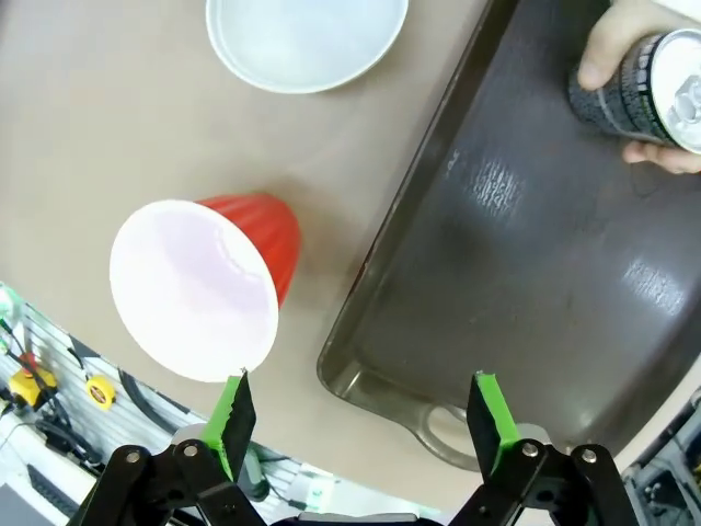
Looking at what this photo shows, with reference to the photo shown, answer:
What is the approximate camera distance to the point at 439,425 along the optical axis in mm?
302

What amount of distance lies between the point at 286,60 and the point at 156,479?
9.48 inches

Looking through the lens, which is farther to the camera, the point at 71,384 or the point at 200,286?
the point at 71,384

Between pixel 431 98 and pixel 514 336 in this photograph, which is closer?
pixel 431 98

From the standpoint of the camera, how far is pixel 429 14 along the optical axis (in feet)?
0.676

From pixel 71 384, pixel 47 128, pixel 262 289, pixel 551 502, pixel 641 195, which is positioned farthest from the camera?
pixel 71 384

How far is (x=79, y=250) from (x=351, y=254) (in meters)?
0.261

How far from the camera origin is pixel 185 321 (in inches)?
7.55

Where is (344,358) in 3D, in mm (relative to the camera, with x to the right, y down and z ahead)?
(-5, 67, 299)

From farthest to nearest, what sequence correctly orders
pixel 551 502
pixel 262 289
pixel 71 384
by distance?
pixel 71 384 → pixel 262 289 → pixel 551 502

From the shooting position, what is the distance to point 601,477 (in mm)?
75

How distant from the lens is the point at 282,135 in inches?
9.85

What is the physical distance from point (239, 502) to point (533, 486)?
0.071 metres

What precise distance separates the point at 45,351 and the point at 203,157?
62.9 centimetres

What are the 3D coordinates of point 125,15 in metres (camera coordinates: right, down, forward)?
(-0.178, -0.201, 0.229)

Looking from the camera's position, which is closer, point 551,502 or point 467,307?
point 551,502

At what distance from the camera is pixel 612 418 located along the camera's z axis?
288mm

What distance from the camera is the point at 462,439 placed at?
30.3 cm

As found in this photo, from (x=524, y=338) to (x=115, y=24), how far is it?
40.4 cm

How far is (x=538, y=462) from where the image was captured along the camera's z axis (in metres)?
0.086

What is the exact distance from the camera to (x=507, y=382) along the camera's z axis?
0.954ft

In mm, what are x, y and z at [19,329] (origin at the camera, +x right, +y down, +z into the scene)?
(-648, 113, 574)

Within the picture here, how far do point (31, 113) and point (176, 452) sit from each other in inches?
14.88
